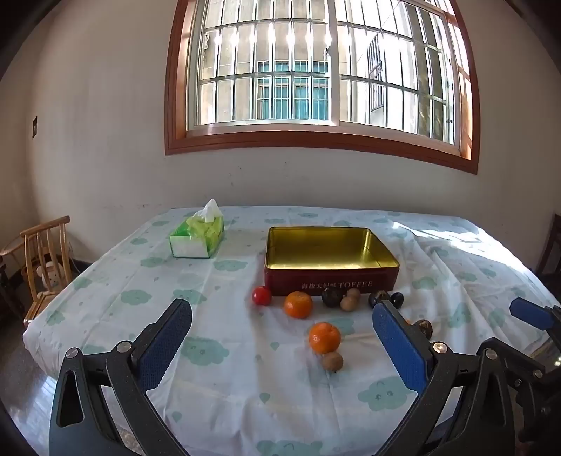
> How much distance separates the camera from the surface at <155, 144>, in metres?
0.836 m
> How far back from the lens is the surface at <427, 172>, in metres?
0.779 m
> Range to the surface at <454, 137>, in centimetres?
77.3 cm
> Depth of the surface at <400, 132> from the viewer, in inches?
32.0 in
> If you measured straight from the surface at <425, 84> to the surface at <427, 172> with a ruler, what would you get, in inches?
22.9 in
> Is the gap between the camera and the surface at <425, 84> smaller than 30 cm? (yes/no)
No
